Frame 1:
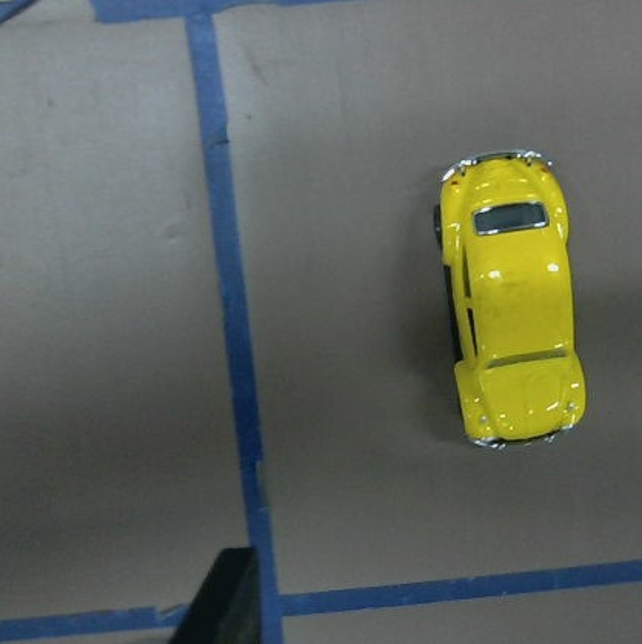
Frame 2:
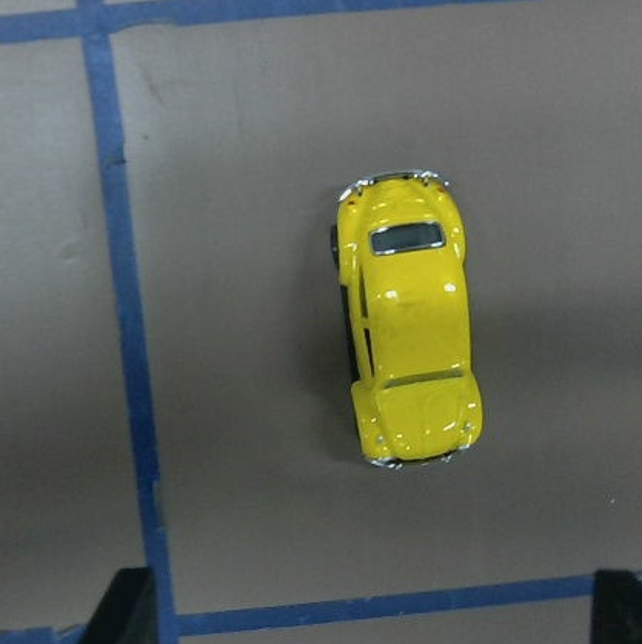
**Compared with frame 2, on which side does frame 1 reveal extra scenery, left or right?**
left

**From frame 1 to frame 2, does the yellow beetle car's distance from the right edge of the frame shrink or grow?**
grow

